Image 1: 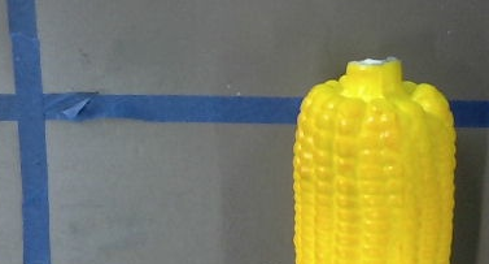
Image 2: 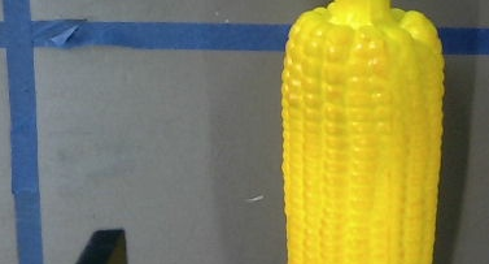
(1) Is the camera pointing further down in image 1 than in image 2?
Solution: No
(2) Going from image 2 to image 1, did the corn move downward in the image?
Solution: Yes
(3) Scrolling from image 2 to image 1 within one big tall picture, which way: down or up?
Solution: Up
